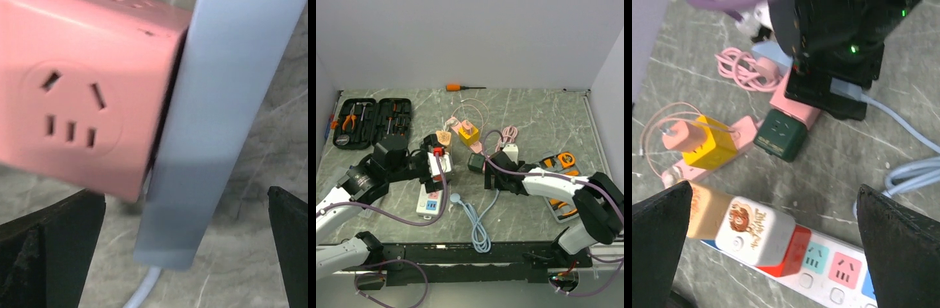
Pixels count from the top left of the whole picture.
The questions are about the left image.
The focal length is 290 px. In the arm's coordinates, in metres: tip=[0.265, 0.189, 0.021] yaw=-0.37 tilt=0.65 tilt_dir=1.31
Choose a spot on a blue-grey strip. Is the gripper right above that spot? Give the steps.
Blue-grey strip: at (215, 129)
Spot straight below the gripper: (185, 191)
Offset right in the picture ≈ 0.016 m
Offset up in the picture ≈ 0.038 m
Picture right, in the arm's axes = (cos(yaw), sin(yaw)) = (cos(-0.37), sin(-0.37)) = (0.932, -0.362)
Picture up, in the arm's axes = (-sin(yaw), cos(yaw)) = (0.362, 0.932)
Move = offset right × picture right + offset up × picture up = 0.016 × (0.932, -0.362) + 0.038 × (0.362, 0.932) = (0.029, 0.030) m
Target = tip + move = (0.265, 0.189) + (0.029, 0.030) = (0.294, 0.219) m
Length of the move = √(0.029² + 0.030²) = 0.042 m
Lined up (within 0.02 m)? 0.042 ≥ 0.02, so no
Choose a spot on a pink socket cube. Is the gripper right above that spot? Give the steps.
Pink socket cube: at (63, 83)
Spot straight below the gripper: (185, 191)
Offset right in the picture ≈ -0.026 m
Offset up in the picture ≈ 0.053 m
Picture right, in the arm's axes = (cos(yaw), sin(yaw)) = (cos(-0.37), sin(-0.37)) = (0.932, -0.362)
Picture up, in the arm's axes = (-sin(yaw), cos(yaw)) = (0.362, 0.932)
Move = offset right × picture right + offset up × picture up = -0.026 × (0.932, -0.362) + 0.053 × (0.362, 0.932) = (-0.005, 0.059) m
Target = tip + move = (0.265, 0.189) + (-0.005, 0.059) = (0.260, 0.248) m
Length of the move = √((-0.005)² + 0.059²) = 0.059 m
Lined up (within 0.02 m)? 0.059 ≥ 0.02, so no
